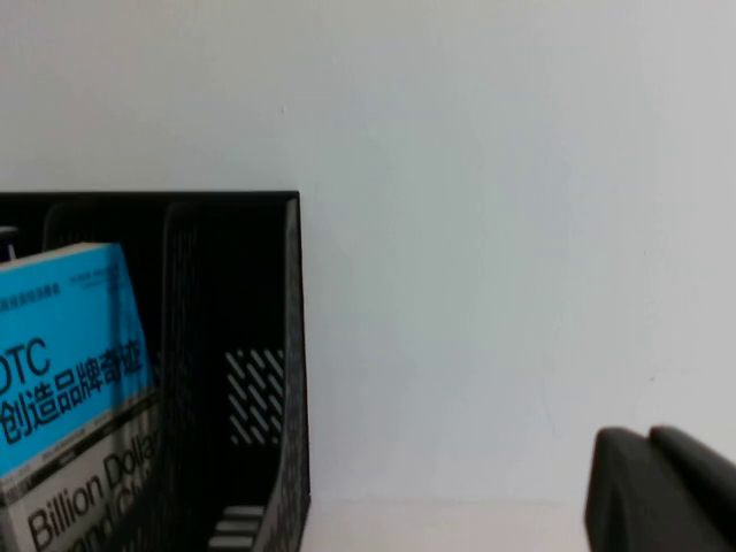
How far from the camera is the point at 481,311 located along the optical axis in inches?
22.34

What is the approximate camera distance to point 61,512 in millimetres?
435

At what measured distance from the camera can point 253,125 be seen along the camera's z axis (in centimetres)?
54.1

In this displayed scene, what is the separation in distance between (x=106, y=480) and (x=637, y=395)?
1.361 feet

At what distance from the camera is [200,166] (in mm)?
551

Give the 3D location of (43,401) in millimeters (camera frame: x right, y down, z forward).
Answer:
(-194, 67, 423)

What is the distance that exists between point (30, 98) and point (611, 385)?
1.696 feet

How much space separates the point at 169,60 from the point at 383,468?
1.230 feet

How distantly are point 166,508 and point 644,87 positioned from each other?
46.1 cm

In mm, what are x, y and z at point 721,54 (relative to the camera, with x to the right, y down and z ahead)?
(258, -172, 510)

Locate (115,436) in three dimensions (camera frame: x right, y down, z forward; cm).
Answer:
(-17.7, 10.3, 49.7)

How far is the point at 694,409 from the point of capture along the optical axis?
57.7cm

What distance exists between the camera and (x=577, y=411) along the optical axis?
0.583 meters

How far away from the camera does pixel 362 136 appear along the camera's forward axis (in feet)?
1.765

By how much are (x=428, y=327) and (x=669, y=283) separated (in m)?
0.192

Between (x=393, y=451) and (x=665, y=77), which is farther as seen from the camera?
(x=393, y=451)

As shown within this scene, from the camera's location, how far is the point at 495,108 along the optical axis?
1.731 feet

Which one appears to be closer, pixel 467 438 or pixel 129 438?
pixel 129 438

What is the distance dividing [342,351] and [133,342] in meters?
0.165

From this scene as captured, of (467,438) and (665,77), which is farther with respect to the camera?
(467,438)

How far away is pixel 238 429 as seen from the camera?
60.0 cm
